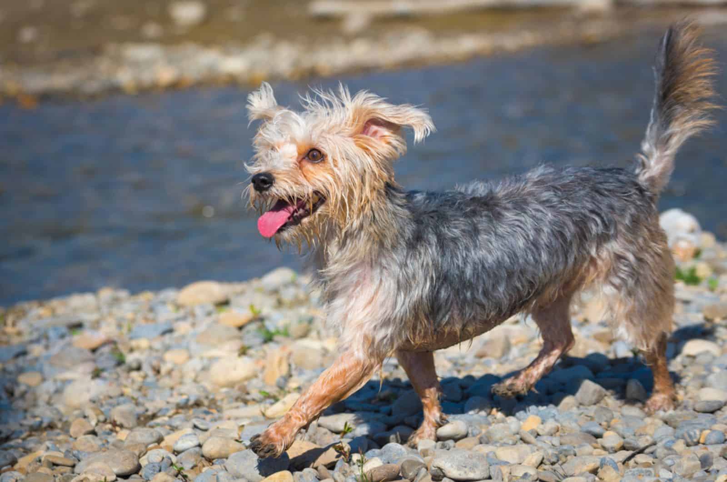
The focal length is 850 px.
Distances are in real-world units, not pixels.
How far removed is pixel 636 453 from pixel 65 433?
3879mm

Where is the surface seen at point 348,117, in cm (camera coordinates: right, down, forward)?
(-8, -66, 457)

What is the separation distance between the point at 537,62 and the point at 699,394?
1879cm

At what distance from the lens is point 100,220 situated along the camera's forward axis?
13.5 meters

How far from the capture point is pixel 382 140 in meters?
4.64

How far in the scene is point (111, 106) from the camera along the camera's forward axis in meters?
20.9

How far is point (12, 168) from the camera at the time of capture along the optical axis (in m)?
16.0

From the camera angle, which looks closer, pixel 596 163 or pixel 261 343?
pixel 596 163

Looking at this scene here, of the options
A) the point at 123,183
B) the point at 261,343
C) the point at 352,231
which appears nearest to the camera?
the point at 352,231

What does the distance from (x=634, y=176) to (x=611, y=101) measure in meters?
13.6

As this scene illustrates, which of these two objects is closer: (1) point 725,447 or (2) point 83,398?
(1) point 725,447

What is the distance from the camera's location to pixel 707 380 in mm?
5746

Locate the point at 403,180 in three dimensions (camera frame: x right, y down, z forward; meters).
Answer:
(0.66, -1.01, 14.11)

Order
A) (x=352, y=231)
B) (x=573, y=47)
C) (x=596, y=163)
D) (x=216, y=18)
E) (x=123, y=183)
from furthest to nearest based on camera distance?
(x=216, y=18)
(x=573, y=47)
(x=123, y=183)
(x=596, y=163)
(x=352, y=231)

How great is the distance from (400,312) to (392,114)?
3.50 feet

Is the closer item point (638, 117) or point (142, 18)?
point (638, 117)

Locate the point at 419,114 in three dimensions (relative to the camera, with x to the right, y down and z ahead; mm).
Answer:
(297, -674, 4535)

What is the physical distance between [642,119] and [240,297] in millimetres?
10921

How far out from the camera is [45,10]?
30.6 m

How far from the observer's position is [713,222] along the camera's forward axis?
11.5 metres

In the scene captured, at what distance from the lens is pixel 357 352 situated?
4.59 m

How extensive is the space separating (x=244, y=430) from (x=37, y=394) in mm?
2271

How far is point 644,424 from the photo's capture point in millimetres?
5238
